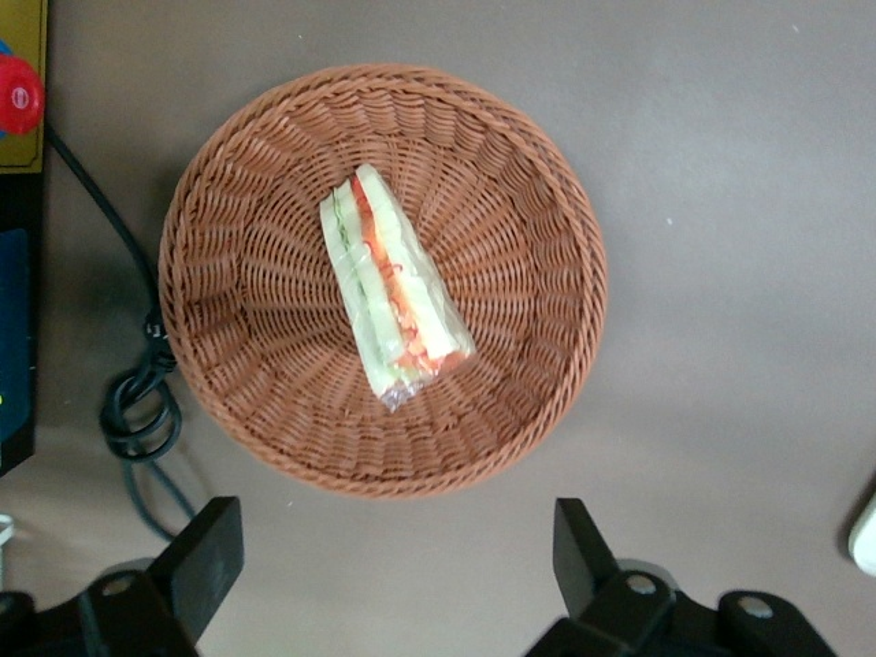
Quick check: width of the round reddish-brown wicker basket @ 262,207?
290 millimeters
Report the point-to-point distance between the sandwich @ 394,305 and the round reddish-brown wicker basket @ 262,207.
148 millimeters
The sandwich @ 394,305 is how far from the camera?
290 millimeters
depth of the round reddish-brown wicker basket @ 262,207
371 millimeters
